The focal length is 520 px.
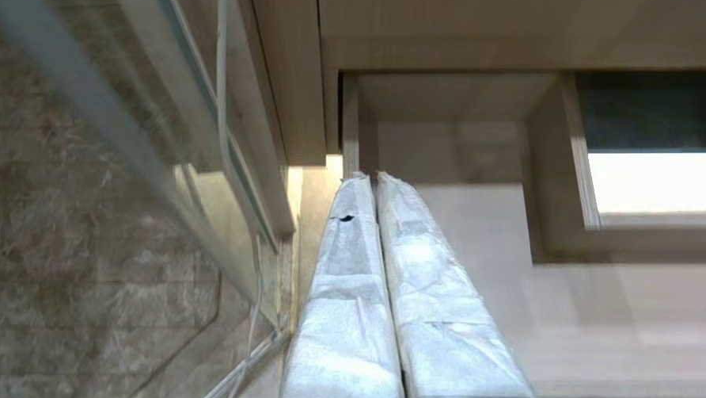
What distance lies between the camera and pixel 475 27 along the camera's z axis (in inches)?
20.33

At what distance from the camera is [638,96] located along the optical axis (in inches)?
31.26

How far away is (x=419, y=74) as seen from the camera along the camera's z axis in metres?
0.627

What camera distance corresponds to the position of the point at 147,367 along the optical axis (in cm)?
83.2

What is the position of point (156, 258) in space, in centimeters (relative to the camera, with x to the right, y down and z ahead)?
(-35.9, 10.7, 91.1)

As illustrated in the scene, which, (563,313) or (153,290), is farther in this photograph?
(153,290)

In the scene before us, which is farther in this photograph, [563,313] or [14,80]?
[14,80]

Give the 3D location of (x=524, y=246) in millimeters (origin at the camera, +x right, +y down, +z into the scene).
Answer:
(223, 64, 689)

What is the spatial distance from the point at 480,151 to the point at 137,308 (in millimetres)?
625

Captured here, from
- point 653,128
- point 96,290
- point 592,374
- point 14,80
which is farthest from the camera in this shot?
point 14,80

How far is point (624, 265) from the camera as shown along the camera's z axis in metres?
0.689

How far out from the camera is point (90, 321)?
0.855 meters

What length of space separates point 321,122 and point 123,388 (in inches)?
21.70

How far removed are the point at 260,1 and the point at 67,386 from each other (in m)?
0.710

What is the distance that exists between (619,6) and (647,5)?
2.6 centimetres

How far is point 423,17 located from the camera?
49.9 cm

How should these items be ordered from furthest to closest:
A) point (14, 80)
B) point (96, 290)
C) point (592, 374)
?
point (14, 80)
point (96, 290)
point (592, 374)

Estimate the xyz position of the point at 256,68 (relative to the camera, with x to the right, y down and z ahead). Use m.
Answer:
(-0.095, -0.124, 0.493)

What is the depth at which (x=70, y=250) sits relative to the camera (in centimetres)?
90.6

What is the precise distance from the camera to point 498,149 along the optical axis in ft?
2.416

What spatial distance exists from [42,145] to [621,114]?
1031mm

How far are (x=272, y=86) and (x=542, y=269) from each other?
41.4 centimetres

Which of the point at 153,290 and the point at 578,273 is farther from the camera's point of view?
the point at 153,290
